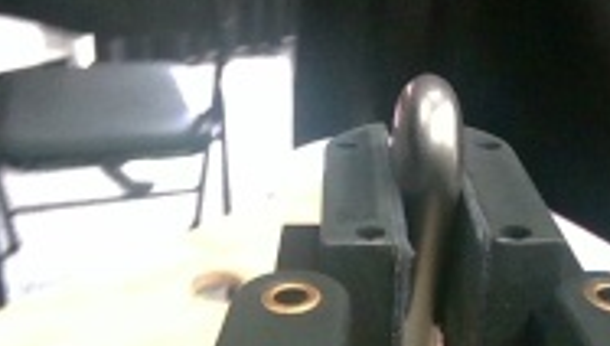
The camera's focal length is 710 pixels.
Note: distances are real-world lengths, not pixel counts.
Operator: How long would a straight line from the point at (331,27) to the point at (226,47) be? Answer in a sentence.
Robot: It comes to 0.50 meters.
Operator: The point at (533,305) — depth? Tell me briefly.
Robot: 0.08 meters from the camera.
Operator: How distant is the point at (530,11) from the point at (102,102)? Tell me briefly.
Robot: Looks like 0.89 meters.
Operator: How far does the camera sit from the point at (357,50)? Answer in a sentence.
Robot: It's roughly 1.64 meters from the lens.
Operator: How far is the point at (102,102) from me, looking through this camera? Answer in a sentence.
Robot: I'd estimate 1.32 meters.
